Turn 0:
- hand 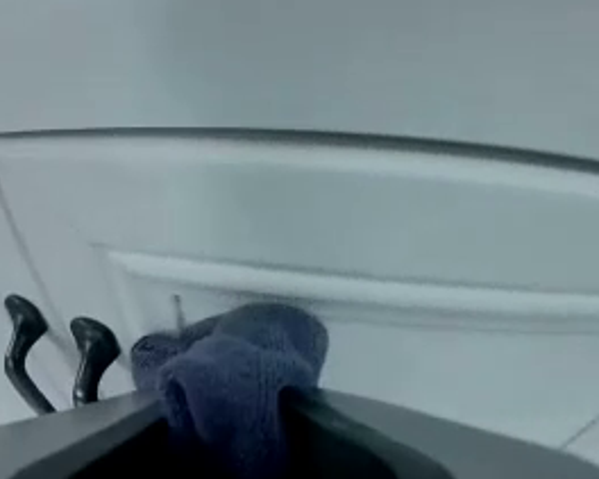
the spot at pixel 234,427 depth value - 0.085 m.
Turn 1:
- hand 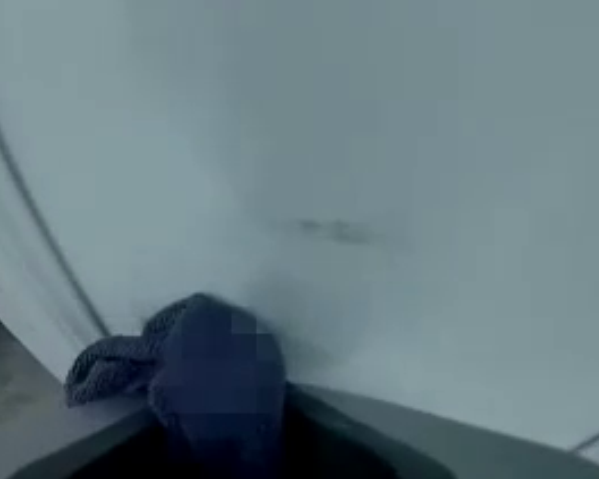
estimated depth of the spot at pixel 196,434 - 0.077 m.
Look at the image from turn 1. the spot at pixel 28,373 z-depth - 0.469 m.
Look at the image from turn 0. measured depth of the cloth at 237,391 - 0.086 m.
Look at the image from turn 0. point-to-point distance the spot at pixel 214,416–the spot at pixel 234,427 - 0.007 m.
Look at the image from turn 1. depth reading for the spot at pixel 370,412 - 0.093 m.
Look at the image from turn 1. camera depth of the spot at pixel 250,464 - 0.082 m.
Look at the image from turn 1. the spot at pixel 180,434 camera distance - 0.077 m.
